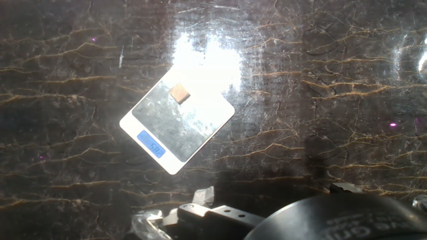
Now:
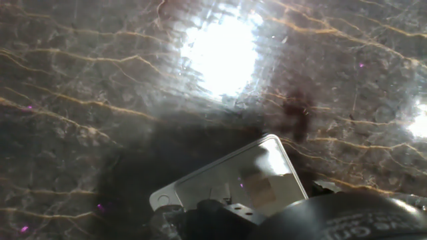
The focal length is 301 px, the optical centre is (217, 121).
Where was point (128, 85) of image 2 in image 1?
[86, 61]
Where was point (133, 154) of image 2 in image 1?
[102, 103]
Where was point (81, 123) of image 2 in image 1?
[66, 94]
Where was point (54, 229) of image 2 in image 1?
[71, 165]
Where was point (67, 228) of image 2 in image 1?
[78, 162]
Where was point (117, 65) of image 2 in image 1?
[75, 52]
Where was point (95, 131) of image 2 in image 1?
[75, 96]
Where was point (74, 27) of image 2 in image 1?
[45, 39]
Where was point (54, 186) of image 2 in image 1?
[63, 138]
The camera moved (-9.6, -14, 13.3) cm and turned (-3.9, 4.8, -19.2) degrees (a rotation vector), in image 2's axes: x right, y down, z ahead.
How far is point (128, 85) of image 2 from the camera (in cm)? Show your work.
Same point in image 1: (86, 61)
Lens distortion: small
With the camera's turn undone = (86, 61) rotated by (3.9, -4.8, 19.2) degrees = (85, -10)
Disparity in y = -10 - 85 = -95 px
Pixels from centre = -10 - 121 = -131 px
Depth = (focal length * move down - pixels from centre * move ahead) / disparity = (301 * (-14) - (-131) * 13.3) / (-95) = (-4214 - (-1742.3)) / (-95) = -2471.7 / (-95) = 26.0 cm
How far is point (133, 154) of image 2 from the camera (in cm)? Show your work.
Same point in image 1: (102, 103)
Lens distortion: small
With the camera's turn undone = (102, 103) rotated by (3.9, -4.8, 19.2) degrees = (88, 39)
Disparity in y = 39 - 154 = -115 px
Pixels from centre = 39 - 121 = -82 px
Depth = (focal length * move down - pixels from centre * move ahead) / disparity = (301 * (-14) - (-82) * 13.3) / (-115) = (-4214 - (-1090.6)) / (-115) = -3123.4 / (-115) = 27.2 cm
